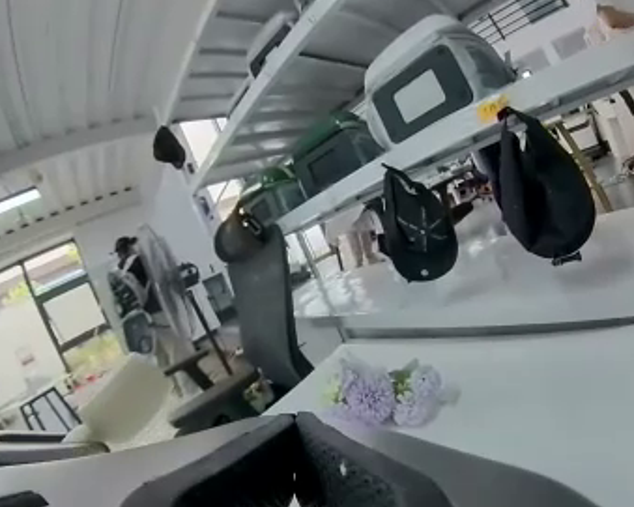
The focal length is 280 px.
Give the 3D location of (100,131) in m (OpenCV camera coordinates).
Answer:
(-2.124, -1.267, 2.278)

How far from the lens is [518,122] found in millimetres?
403

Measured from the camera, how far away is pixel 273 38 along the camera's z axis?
84.8 cm

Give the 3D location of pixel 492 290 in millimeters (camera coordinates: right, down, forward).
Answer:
(432, 85, 638)

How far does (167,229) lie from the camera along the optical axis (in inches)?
161.42

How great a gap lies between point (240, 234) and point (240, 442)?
0.93 m

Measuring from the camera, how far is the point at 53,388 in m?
1.89

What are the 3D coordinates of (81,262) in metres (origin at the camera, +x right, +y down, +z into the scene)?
(-3.404, 0.073, 3.330)

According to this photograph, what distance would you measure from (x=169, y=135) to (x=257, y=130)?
1.857 ft

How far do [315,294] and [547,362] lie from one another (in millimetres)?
1126

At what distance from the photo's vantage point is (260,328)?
97.3 cm

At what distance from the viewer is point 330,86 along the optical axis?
1.05 m

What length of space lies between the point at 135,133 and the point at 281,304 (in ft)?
9.23

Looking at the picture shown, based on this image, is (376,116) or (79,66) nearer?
(376,116)

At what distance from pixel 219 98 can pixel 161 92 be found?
1.50 m

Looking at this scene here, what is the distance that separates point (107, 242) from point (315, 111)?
391.1cm

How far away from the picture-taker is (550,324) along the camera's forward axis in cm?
47.4

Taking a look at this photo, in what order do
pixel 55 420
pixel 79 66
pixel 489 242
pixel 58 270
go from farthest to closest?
pixel 58 270 → pixel 55 420 → pixel 79 66 → pixel 489 242

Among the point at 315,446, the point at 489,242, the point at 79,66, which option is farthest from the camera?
the point at 79,66

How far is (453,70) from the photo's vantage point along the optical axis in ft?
1.68

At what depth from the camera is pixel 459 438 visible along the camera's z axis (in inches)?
10.60

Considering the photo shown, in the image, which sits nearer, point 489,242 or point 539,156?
point 539,156

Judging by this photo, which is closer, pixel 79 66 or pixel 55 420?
pixel 79 66
